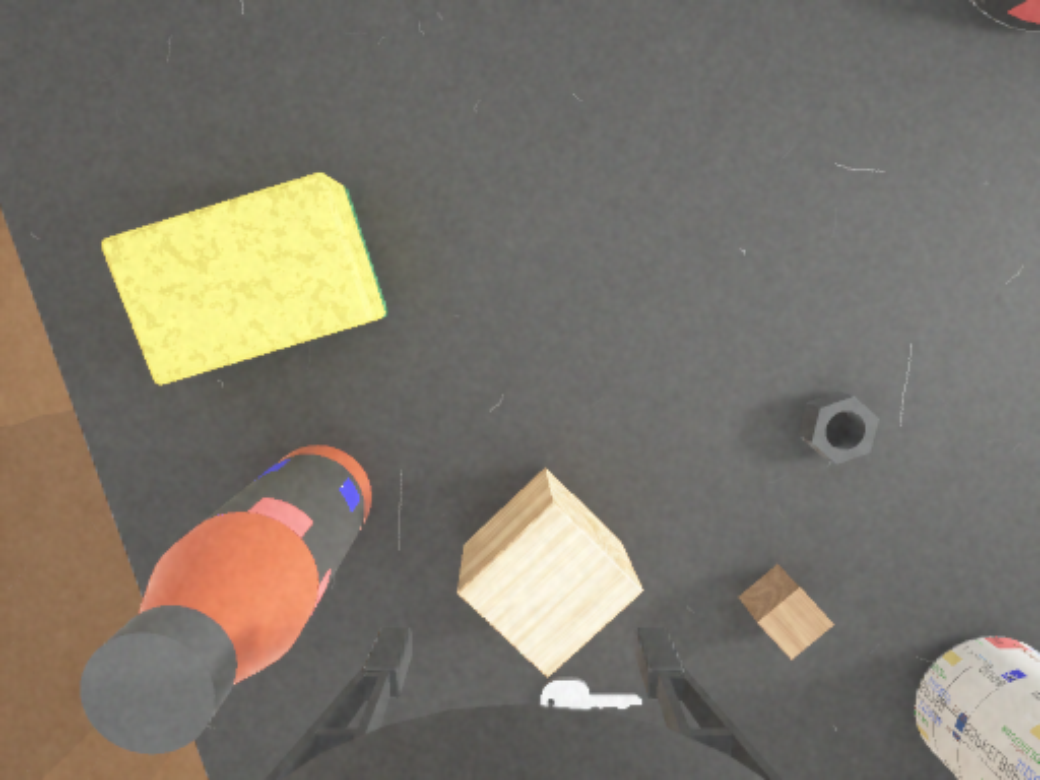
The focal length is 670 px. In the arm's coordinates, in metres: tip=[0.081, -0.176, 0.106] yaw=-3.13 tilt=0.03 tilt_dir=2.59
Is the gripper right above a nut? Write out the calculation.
Nut: pixel (854, 433)
Spot straight below the gripper: (514, 482)
Offset right in the image: about 0.146 m
Offset up in the image: about 0.021 m
Image right, in the arm's axes = (cos(yaw), sin(yaw)) = (cos(-3.13), sin(-3.13)) = (-1.000, -0.012)
Image up, in the arm's axes = (-sin(yaw), cos(yaw)) = (0.012, -1.000)
Move = offset right * image right + offset up * image up = 0.146 * (-1.000, -0.012) + 0.021 * (0.012, -1.000) = (-0.146, -0.023) m
Target = tip + move = (0.081, -0.176) + (-0.146, -0.023) = (-0.065, -0.199) m
Length of the move = sqrt((-0.146)^2 + (-0.023)^2) = 0.148 m
Lined up (within 0.02 m)? 0.148 >= 0.02, so no
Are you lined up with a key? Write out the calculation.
Key: pixel (581, 695)
Spot straight below the gripper: (514, 482)
Offset right in the image: about 0.030 m
Offset up in the image: about -0.101 m
Image right, in the arm's axes = (cos(yaw), sin(yaw)) = (cos(-3.13), sin(-3.13)) = (-1.000, -0.012)
Image up, in the arm's axes = (-sin(yaw), cos(yaw)) = (0.012, -1.000)
Move = offset right * image right + offset up * image up = 0.030 * (-1.000, -0.012) + (-0.101) * (0.012, -1.000) = (-0.031, 0.101) m
Target = tip + move = (0.081, -0.176) + (-0.031, 0.101) = (0.050, -0.075) m
Length of the move = sqrt((-0.031)^2 + 0.101^2) = 0.106 m
Lined up (within 0.02 m)? 0.106 >= 0.02, so no
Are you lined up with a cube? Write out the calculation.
Cube: pixel (785, 612)
Spot straight below the gripper: (514, 482)
Offset right in the image: about 0.112 m
Offset up in the image: about -0.051 m
Image right, in the arm's axes = (cos(yaw), sin(yaw)) = (cos(-3.13), sin(-3.13)) = (-1.000, -0.012)
Image up, in the arm's axes = (-sin(yaw), cos(yaw)) = (0.012, -1.000)
Move = offset right * image right + offset up * image up = 0.112 * (-1.000, -0.012) + (-0.051) * (0.012, -1.000) = (-0.113, 0.050) m
Target = tip + move = (0.081, -0.176) + (-0.113, 0.050) = (-0.032, -0.126) m
Length of the move = sqrt((-0.113)^2 + 0.050^2) = 0.124 m
Lined up (within 0.02 m)? 0.124 >= 0.02, so no
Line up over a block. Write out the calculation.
Block: pixel (547, 573)
Spot straight below the gripper: (514, 482)
Offset right in the image: about 0.011 m
Offset up in the image: about -0.021 m
Image right, in the arm's axes = (cos(yaw), sin(yaw)) = (cos(-3.13), sin(-3.13)) = (-1.000, -0.012)
Image up, in the arm's axes = (-sin(yaw), cos(yaw)) = (0.012, -1.000)
Move = offset right * image right + offset up * image up = 0.011 * (-1.000, -0.012) + (-0.021) * (0.012, -1.000) = (-0.011, 0.021) m
Target = tip + move = (0.081, -0.176) + (-0.011, 0.021) = (0.070, -0.155) m
Length of the move = sqrt((-0.011)^2 + 0.021^2) = 0.024 m
Lined up before the move (within 0.02 m)? 0.024 >= 0.02, so no
